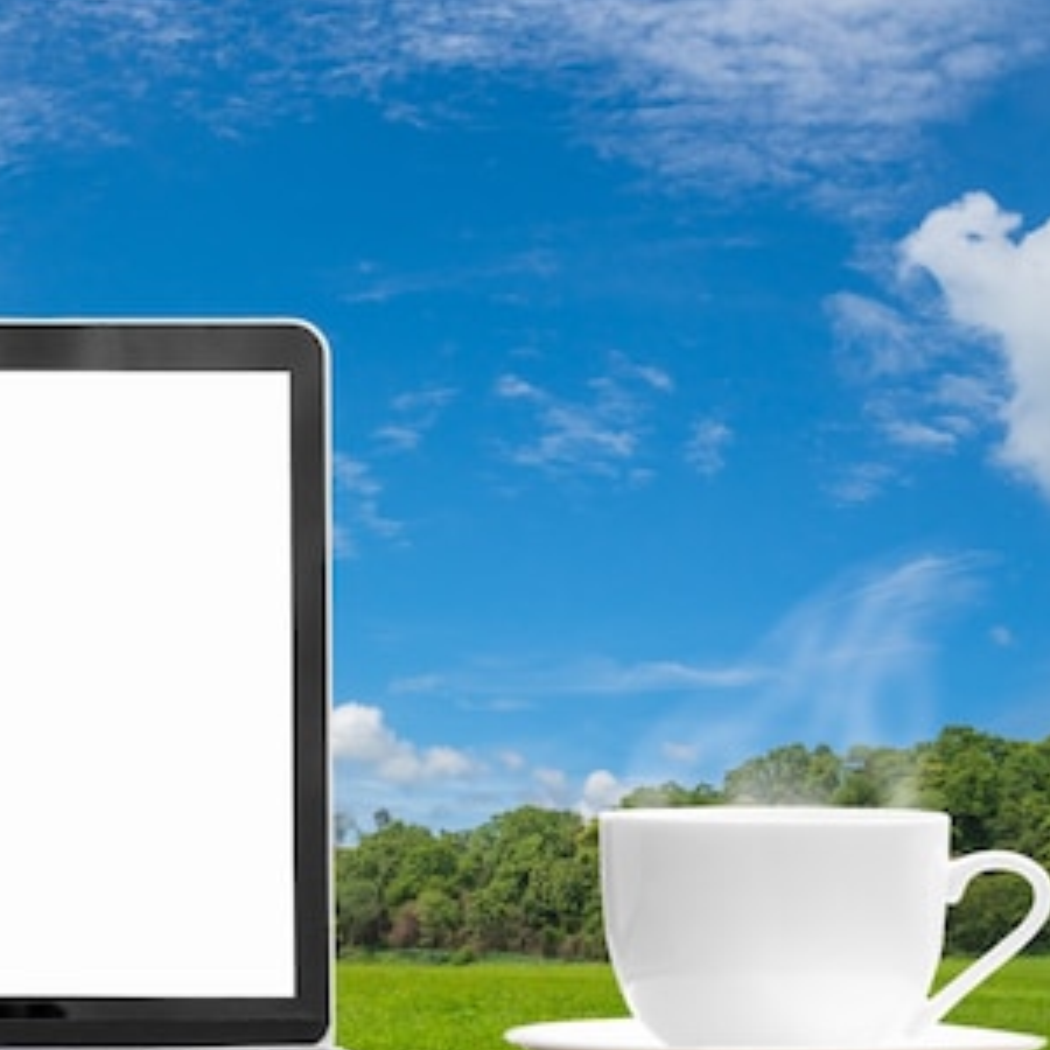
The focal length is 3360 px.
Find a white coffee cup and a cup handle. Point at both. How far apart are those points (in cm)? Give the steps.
White coffee cup: at (792, 922), depth: about 90.8 cm
Cup handle: at (999, 946), depth: about 93.0 cm
Gap in the image plane: about 6.3 cm
Depth gap = 93.0 - 90.8 = 2.2 cm
Straight-line distance = sqrt(gap in the image plane^2 + depth gap^2) = sqrt(6.3^2 + 2.2^2) = 6.7 cm
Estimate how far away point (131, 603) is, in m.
0.958
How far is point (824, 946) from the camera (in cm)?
90.7
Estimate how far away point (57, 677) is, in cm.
95.7
